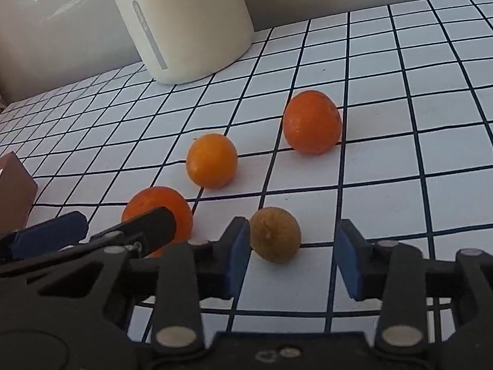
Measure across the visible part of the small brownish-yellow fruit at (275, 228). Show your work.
Actual size ≈ 2.6 cm
Edges: (275, 207), (275, 262)
Size in the image = 262 - 207 = 55 px
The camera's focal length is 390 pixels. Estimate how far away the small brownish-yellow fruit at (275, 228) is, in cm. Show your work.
Distance from the camera = focal length * actual size / size in the image = 390 * 2.6 / 55 = 18.4 cm
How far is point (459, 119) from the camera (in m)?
0.23
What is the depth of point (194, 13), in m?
0.35
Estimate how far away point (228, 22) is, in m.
0.38
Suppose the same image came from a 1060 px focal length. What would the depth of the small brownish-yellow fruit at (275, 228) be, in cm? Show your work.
Distance from the camera = focal length * actual size / size in the image = 1060 * 2.6 / 55 = 50.1 cm
